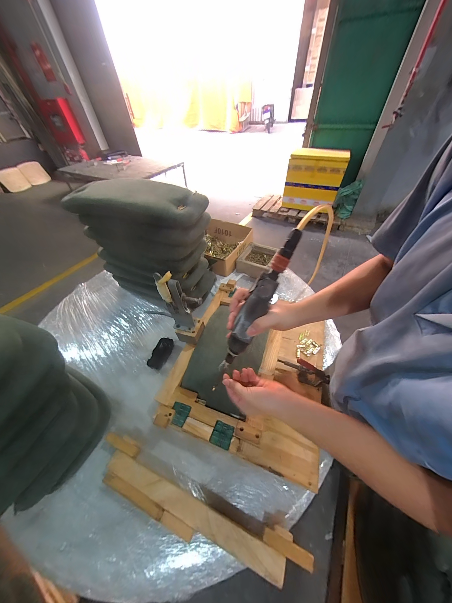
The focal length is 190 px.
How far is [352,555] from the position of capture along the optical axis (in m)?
0.76

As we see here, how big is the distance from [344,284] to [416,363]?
0.22 metres

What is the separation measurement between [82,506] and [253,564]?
38.3cm

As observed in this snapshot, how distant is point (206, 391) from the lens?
0.52 meters

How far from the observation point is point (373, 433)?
0.29 metres

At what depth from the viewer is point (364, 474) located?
0.27 m

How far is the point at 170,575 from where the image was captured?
0.36m

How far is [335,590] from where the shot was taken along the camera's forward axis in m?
0.73

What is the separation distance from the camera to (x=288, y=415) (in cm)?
35.1

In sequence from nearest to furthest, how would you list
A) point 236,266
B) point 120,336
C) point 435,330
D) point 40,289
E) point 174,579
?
point 435,330, point 174,579, point 120,336, point 236,266, point 40,289

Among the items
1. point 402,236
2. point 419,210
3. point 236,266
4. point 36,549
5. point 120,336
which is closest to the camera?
point 419,210

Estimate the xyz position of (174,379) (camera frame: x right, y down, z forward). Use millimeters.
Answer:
(-149, 223, 553)

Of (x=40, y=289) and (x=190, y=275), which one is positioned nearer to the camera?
(x=190, y=275)

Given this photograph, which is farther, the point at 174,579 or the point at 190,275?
the point at 190,275

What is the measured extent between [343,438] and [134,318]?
75.8 centimetres

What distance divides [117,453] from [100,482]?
2.73 inches

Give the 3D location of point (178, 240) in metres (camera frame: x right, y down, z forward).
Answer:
(-0.137, -0.178, 0.559)

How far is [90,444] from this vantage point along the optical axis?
18.24 inches

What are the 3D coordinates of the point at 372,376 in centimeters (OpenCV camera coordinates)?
(20.8, 10.7, 27.4)

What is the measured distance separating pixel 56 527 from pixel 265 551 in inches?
17.30

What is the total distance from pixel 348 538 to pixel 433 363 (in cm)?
115.0

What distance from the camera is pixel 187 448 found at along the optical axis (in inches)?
19.62

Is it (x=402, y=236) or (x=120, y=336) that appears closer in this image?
(x=402, y=236)
